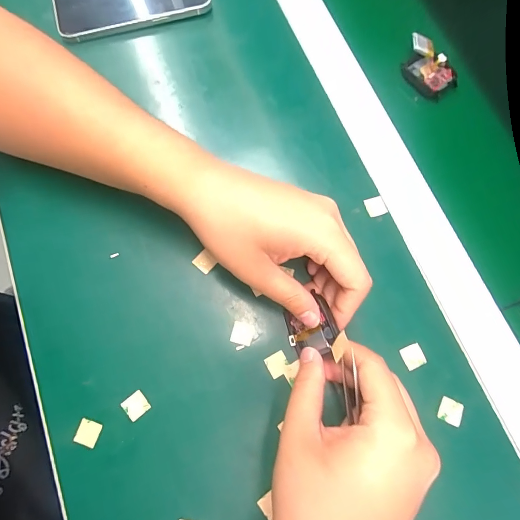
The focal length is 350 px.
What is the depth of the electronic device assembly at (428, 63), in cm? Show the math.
Edge pixels: (411, 35), (457, 83)
True size ≈ 6.0 cm
Apparent size = √((457 − 411)² + (83 − 35)²) = 66 px
Distance from the camera = focal length × true size ÷ apparent size = 350 × 6.0 ÷ 66 = 31.8 cm
